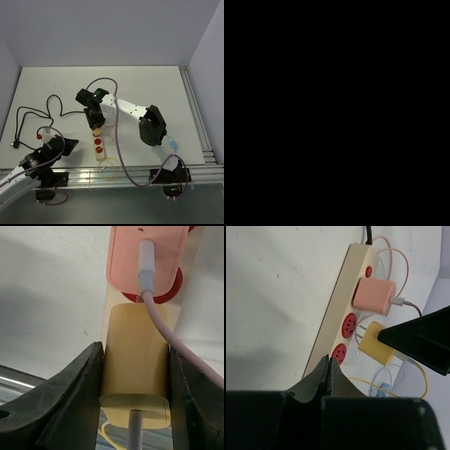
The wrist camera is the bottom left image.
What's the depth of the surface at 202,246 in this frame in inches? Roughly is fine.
8 inches
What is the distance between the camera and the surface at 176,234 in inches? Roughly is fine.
5 inches
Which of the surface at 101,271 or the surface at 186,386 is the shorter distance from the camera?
the surface at 186,386
